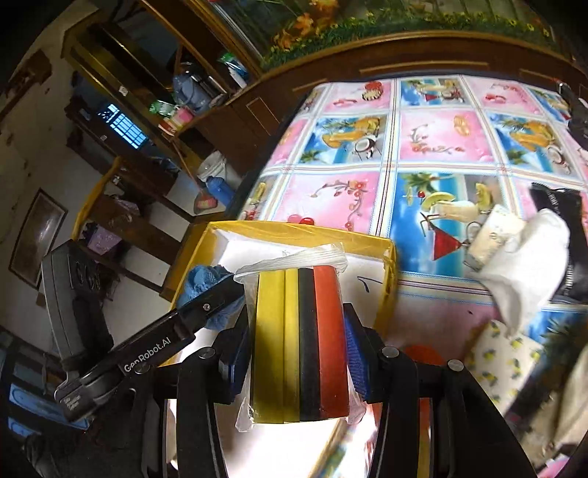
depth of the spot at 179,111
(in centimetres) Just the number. 133.9
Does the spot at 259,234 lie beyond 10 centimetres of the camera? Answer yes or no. Yes.
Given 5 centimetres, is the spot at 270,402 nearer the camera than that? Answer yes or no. No.
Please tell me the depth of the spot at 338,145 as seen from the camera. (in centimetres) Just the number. 34.4
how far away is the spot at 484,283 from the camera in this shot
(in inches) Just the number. 6.1
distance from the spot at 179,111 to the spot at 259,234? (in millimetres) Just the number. 1748
